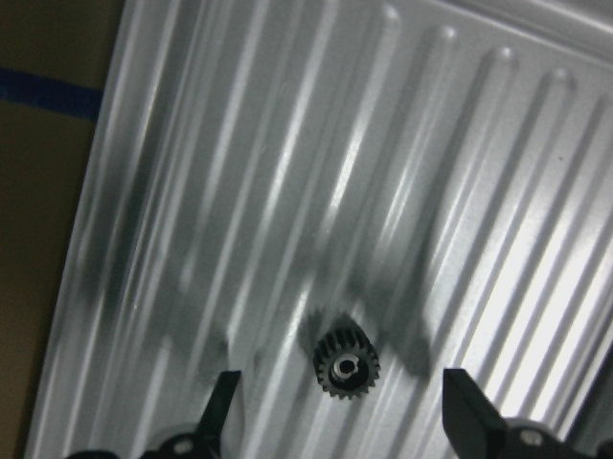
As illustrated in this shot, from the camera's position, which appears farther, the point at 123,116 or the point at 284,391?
the point at 284,391

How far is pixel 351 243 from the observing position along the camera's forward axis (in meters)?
0.149

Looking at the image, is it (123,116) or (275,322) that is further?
(275,322)

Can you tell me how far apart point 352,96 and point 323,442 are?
0.124 metres

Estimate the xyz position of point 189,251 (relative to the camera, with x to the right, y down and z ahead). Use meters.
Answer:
(-0.040, 0.007, 0.148)

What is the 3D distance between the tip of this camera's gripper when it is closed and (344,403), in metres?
0.005

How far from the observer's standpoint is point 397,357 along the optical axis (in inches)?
6.24

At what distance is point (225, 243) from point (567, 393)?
0.137 metres

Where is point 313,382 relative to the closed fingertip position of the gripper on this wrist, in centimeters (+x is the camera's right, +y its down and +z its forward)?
(-1.0, -0.3, -0.1)

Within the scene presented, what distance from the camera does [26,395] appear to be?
0.160 meters

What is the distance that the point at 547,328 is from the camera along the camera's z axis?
158 mm

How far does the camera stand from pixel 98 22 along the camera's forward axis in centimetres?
13.5

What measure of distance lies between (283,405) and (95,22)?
142 mm

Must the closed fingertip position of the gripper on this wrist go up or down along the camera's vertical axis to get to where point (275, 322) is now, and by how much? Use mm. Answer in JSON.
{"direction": "up", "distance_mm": 26}

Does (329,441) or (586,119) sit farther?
(329,441)

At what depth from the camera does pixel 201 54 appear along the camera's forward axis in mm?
136

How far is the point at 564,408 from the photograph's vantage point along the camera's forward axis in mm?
165

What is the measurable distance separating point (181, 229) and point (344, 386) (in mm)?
76

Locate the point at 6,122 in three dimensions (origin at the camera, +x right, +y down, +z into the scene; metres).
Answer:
(-0.096, -0.034, 0.141)

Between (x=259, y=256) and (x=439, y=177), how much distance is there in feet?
0.213

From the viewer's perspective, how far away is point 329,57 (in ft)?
0.450

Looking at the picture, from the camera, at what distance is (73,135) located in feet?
0.465

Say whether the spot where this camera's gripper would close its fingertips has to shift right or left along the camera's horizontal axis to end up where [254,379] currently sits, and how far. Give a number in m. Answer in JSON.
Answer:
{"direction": "left", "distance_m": 0.031}

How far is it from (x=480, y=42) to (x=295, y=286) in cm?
9.8

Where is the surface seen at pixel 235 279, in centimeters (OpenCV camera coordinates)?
(-2.5, 1.7, 15.1)
